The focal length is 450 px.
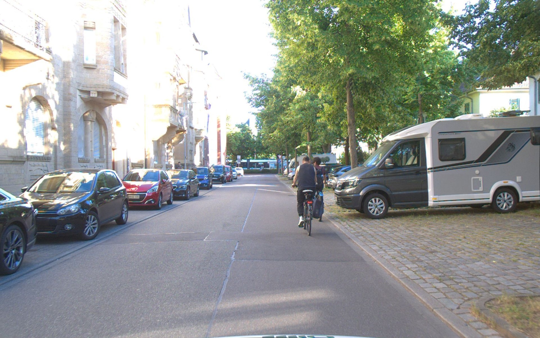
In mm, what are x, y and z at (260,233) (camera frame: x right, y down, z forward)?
(-322, 1476, 10443)

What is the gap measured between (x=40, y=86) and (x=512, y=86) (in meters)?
12.7

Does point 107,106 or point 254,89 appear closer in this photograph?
point 107,106

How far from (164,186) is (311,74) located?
7040 millimetres

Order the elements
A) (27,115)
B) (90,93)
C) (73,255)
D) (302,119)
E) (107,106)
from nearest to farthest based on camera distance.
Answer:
1. (73,255)
2. (27,115)
3. (90,93)
4. (107,106)
5. (302,119)

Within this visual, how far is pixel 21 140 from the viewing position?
13664 mm

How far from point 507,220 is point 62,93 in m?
15.5

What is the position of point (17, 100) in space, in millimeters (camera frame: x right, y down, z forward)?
(-7354, -1774, 12983)

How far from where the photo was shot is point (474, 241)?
8.64 m

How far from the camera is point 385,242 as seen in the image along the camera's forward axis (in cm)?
907

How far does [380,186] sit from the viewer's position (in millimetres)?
12788

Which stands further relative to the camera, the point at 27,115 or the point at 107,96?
the point at 107,96

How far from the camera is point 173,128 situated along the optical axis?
32.6m

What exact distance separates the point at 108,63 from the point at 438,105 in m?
18.8

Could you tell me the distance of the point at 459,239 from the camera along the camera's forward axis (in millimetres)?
8971

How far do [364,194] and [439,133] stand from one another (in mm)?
2591

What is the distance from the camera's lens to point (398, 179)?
42.0 ft

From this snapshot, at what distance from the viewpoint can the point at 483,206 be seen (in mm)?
14581

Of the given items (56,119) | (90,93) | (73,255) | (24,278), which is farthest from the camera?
(90,93)

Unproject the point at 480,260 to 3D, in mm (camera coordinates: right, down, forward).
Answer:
(3182, 1390, 7001)

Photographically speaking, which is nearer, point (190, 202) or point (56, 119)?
point (56, 119)

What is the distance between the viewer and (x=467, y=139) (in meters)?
12.7

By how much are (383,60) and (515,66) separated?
18.1 ft
